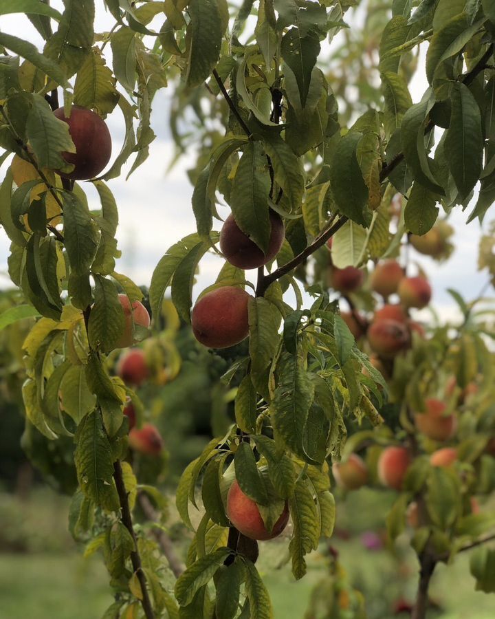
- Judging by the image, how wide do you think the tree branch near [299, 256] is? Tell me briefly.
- 0.9 centimeters or so.
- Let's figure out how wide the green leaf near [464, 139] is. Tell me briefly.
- Roughly 3.2 centimeters.
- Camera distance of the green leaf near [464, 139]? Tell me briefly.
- Maybe 92.1 centimeters.
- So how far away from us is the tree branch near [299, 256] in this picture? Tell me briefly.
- I'd estimate 104.1 centimeters.
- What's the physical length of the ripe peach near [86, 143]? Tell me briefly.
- Estimated 6.8 centimeters.
